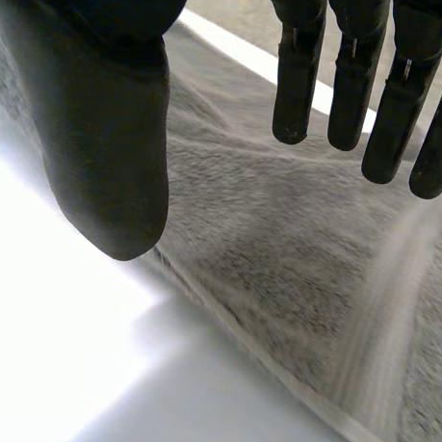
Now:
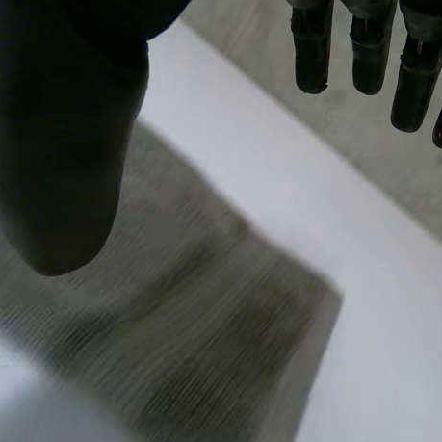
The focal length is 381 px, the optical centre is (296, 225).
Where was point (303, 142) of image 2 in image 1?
out of view
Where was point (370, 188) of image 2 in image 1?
out of view
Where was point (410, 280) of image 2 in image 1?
out of view
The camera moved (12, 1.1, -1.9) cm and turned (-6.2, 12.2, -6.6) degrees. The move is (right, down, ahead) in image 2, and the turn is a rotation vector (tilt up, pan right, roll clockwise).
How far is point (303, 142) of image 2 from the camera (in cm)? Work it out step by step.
Same point in image 1: out of view, so can't triangulate
Depth by eye ≈ 62.0 cm
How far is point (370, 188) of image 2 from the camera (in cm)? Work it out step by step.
Same point in image 1: out of view, so can't triangulate
Depth by eye ≈ 64.5 cm
